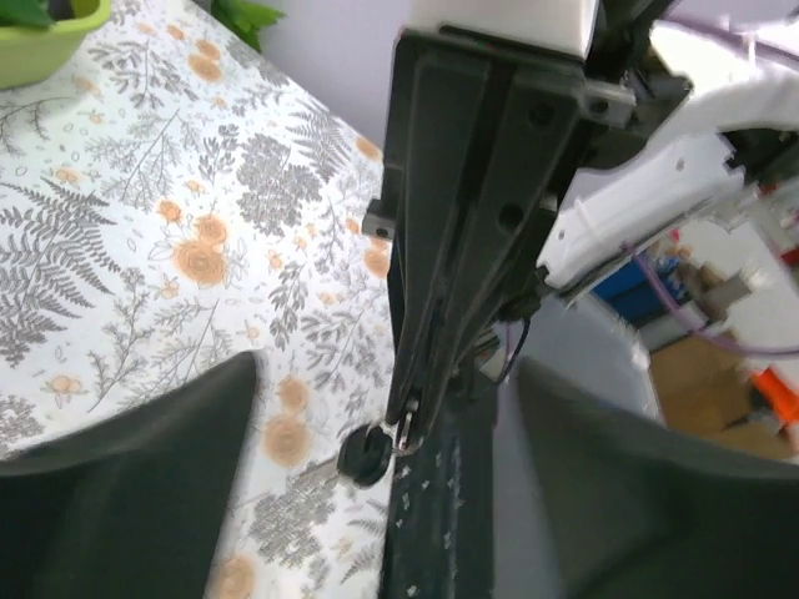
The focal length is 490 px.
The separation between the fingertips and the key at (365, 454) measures 2.2 inches.
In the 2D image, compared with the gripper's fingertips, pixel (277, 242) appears higher.
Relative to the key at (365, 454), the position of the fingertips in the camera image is higher.
